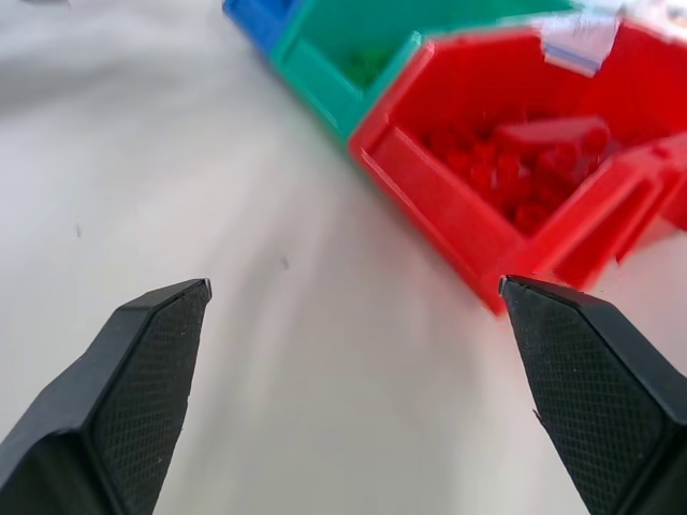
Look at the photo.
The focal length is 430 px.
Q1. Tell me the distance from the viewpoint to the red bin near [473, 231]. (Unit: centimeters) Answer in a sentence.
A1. The red bin near [473, 231] has a depth from the camera of 18.7 cm.

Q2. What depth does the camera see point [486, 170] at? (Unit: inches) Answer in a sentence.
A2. From the lens, point [486, 170] is about 8.2 in away.

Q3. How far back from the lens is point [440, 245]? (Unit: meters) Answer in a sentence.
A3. Along the camera's viewing axis, point [440, 245] is 0.199 m out.

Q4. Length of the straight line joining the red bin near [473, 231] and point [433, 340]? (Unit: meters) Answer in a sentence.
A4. The straight-line distance between the red bin near [473, 231] and point [433, 340] is 0.051 m.

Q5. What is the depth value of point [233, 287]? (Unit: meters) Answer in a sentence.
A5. The estimated depth of point [233, 287] from the camera is 0.203 m.

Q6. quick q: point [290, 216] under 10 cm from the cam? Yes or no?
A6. no

